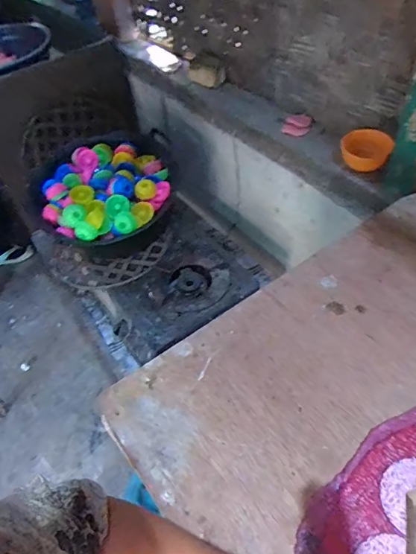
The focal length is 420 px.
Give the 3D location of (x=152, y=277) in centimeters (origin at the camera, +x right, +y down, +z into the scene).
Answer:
(-16.0, 0.1, 120.3)

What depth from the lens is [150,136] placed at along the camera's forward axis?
1247 mm

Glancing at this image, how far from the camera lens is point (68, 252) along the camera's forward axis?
123.4 cm

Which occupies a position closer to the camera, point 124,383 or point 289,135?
point 124,383

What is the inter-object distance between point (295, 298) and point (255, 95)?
0.827 m

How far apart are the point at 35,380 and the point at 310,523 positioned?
143.4 cm

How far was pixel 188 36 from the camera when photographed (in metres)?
1.389

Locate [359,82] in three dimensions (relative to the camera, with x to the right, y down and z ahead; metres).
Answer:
(0.344, -0.442, 0.949)

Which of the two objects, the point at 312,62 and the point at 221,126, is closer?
the point at 312,62

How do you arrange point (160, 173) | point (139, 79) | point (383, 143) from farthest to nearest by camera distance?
point (139, 79)
point (160, 173)
point (383, 143)

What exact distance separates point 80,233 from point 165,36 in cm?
98.9

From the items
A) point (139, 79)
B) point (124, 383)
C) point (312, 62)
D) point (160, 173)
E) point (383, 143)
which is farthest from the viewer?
point (139, 79)

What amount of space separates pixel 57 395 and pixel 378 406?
1411mm

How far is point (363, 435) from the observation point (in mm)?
504

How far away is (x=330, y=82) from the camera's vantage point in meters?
1.021

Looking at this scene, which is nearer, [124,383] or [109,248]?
[124,383]

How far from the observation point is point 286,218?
128.1cm

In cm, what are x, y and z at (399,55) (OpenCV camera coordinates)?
(38.4, -44.4, 83.7)

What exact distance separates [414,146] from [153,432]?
69.9 centimetres

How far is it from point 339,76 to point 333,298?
2.081ft

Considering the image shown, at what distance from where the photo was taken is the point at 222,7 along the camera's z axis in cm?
124.9

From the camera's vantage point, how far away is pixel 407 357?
0.567 metres

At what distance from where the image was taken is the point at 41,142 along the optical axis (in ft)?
5.309
